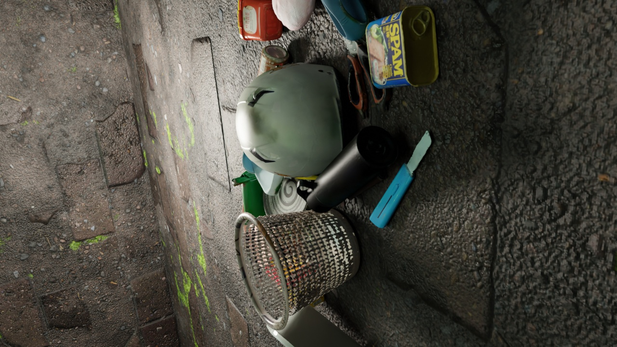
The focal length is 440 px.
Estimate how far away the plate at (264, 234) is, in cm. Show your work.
Edge pixels: (237, 219), (282, 269)
Physical span ≈ 19.1 cm
Apparent span = √((282 − 237)² + (269 − 219)²) = 67 px
Distance from the camera = focal length × physical span / apparent span = 440 × 19.1 / 67 = 125.4 cm
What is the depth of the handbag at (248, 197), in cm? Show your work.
Edge pixels: (243, 172), (259, 216)
Physical span ≈ 11.6 cm
Apparent span = √((259 − 243)² + (216 − 172)²) = 47 px
Distance from the camera = focal length × physical span / apparent span = 440 × 11.6 / 47 = 108.6 cm
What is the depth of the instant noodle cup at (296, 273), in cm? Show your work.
Edge pixels: (292, 241), (292, 314)
Physical span ≈ 16.8 cm
Apparent span = 314 − 241 = 73 px
Distance from the camera = focal length × physical span / apparent span = 440 × 16.8 / 73 = 101.3 cm
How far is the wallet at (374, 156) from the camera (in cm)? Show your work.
Edge pixels: (366, 127), (357, 195)
Physical span ≈ 12.4 cm
Apparent span = √((366 − 357)² + (195 − 127)²) = 69 px
Distance from the camera = focal length × physical span / apparent span = 440 × 12.4 / 69 = 79.1 cm
